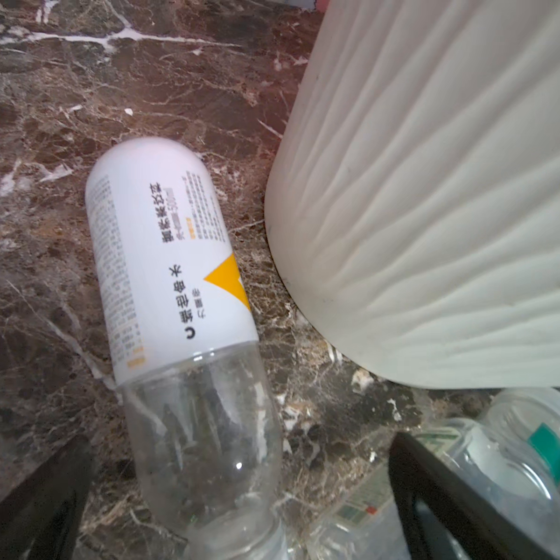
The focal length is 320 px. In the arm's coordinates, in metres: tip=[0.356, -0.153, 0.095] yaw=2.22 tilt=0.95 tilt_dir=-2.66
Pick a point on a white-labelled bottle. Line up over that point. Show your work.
White-labelled bottle: pixel (192, 386)
Going straight down, the gripper lands at: (216, 449)
Offset right in the picture ≈ -0.011 m
Offset up in the picture ≈ 0.020 m
Picture right, in the arm's axes = (cos(yaw), sin(yaw)) = (cos(2.22), sin(2.22)) = (-0.605, 0.797)
Picture up, in the arm's axes = (-sin(yaw), cos(yaw)) = (-0.797, -0.605)
Move = offset right × picture right + offset up × picture up = -0.011 × (-0.605, 0.797) + 0.020 × (-0.797, -0.605) = (-0.009, -0.021) m
Goal = tip + move = (0.356, -0.153) + (-0.009, -0.021) = (0.347, -0.174) m
Distance to move = √((-0.009)² + (-0.021)²) = 0.023 m
Lined up to begin with (within 0.02 m)? 0.023 ≥ 0.02, so no
